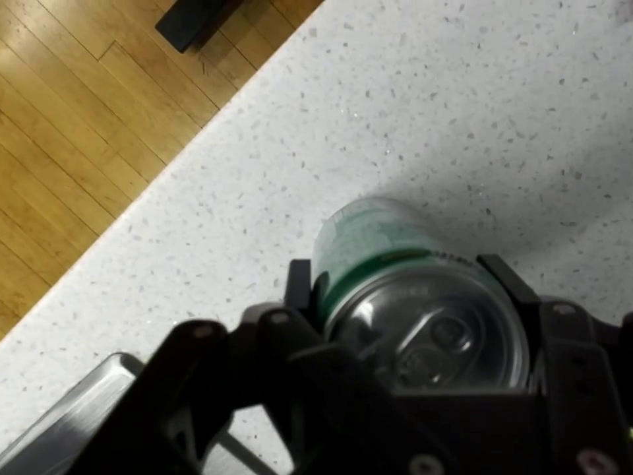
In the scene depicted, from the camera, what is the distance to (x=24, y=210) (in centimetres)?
116.8

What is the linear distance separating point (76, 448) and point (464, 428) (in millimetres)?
224

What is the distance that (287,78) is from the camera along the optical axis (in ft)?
0.688

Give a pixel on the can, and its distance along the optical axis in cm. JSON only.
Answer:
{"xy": [377, 227], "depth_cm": 16.1}

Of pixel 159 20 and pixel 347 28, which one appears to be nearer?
pixel 347 28

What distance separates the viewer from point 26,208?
3.829 ft

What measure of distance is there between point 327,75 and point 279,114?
2.7 centimetres

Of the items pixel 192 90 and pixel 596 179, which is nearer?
pixel 596 179

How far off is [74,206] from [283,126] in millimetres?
1112

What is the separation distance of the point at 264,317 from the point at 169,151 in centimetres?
108.8

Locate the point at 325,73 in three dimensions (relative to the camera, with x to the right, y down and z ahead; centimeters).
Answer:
(0.4, -7.1, 21.0)

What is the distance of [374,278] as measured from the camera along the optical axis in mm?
129

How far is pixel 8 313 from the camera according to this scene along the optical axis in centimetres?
122.3

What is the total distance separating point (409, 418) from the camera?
0.266 ft

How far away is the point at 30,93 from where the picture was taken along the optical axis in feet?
3.675

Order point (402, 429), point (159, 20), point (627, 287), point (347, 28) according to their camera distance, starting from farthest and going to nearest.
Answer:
point (159, 20)
point (627, 287)
point (347, 28)
point (402, 429)

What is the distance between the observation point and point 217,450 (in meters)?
0.240

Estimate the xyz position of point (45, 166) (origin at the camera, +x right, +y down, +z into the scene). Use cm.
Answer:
(-65.1, -17.1, 114.8)
